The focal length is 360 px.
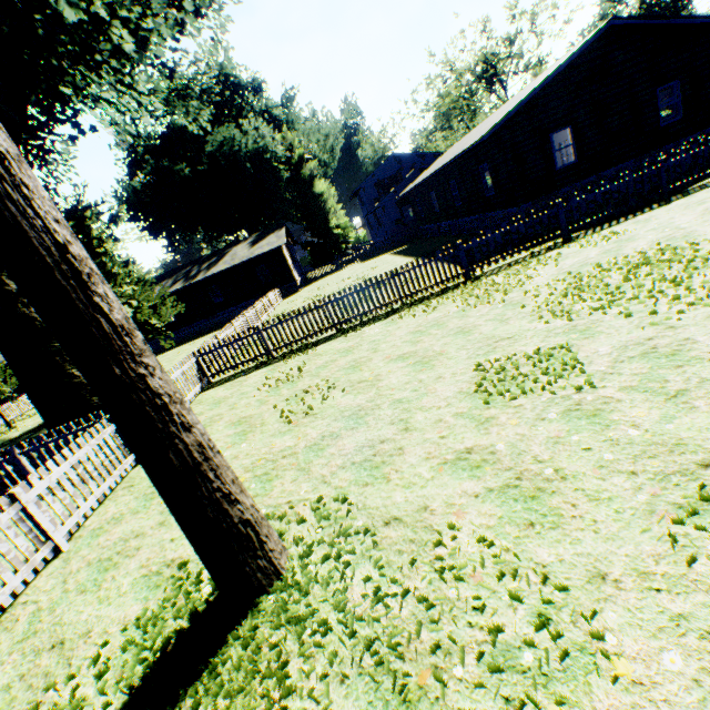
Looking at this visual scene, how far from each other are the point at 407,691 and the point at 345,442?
3.38 m

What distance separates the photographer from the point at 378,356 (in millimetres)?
8594

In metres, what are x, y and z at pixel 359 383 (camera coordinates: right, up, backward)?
(0.11, -0.60, -7.53)

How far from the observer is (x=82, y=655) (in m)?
3.70

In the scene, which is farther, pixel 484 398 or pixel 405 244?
pixel 405 244

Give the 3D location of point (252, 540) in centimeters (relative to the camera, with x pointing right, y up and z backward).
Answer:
(-99, -179, -342)

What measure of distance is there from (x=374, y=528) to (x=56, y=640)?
3890mm

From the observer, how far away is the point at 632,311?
586cm

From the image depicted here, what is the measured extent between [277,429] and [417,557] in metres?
4.29

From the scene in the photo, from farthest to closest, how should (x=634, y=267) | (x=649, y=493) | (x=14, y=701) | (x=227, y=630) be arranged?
(x=634, y=267) → (x=14, y=701) → (x=227, y=630) → (x=649, y=493)

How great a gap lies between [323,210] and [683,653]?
42381 mm

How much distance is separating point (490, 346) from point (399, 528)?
420cm

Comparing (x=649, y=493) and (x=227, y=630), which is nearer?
(x=649, y=493)

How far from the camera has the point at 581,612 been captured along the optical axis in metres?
2.36

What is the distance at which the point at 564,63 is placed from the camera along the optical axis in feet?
49.0

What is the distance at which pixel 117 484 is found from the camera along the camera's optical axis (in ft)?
24.9

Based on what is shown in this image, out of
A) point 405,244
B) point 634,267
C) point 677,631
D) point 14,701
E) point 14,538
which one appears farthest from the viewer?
point 405,244

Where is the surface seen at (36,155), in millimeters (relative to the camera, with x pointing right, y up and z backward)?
(-21534, 13445, -23969)

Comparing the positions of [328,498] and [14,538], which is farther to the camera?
[14,538]

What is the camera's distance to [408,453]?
15.4ft

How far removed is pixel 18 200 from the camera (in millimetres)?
2426

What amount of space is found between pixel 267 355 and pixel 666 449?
1136cm

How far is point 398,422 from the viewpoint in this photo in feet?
18.1
